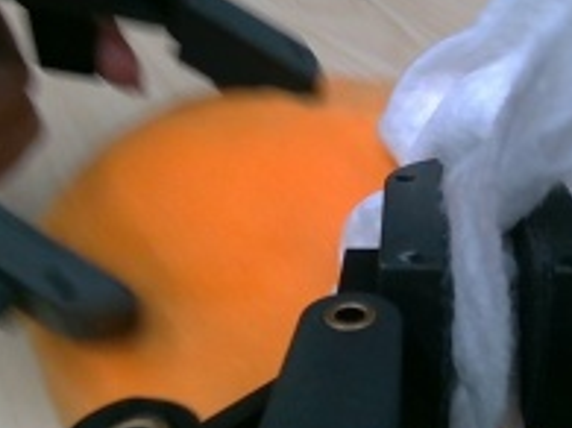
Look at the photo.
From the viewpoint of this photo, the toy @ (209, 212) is 4.7 inches away.
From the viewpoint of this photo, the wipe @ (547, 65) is 2.9 inches away.
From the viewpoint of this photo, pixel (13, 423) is 8.4 inches away.
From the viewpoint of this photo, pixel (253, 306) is 4.1 inches away.
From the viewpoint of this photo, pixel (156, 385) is 4.1 inches away.
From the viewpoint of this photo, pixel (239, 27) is 5.9 inches away.
